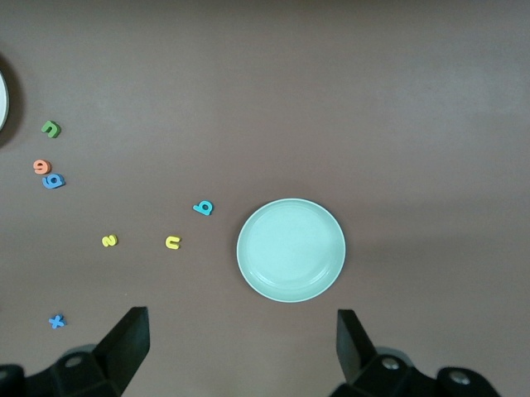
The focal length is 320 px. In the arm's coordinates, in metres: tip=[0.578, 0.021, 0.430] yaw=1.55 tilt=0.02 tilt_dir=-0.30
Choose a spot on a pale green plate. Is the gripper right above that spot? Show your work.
Pale green plate: at (291, 250)
Where the gripper would land: (260, 199)
Error right in the image ≈ 0.056 m
Error up in the image ≈ -0.097 m
Image right, in the arm's axes = (cos(yaw), sin(yaw)) = (cos(1.55), sin(1.55)) = (0.021, 1.000)
Image up, in the arm's axes = (-sin(yaw), cos(yaw)) = (-1.000, 0.021)
Move = error right × image right + error up × image up = 0.056 × (0.021, 1.000) + (-0.097) × (-1.000, 0.021) = (0.098, 0.054) m
Target = tip + move = (0.578, 0.021) + (0.098, 0.054) = (0.676, 0.075) m
Distance to move = √(0.098² + 0.054²) = 0.112 m
Lined up (within 0.02 m)? 0.112 ≥ 0.02, so no
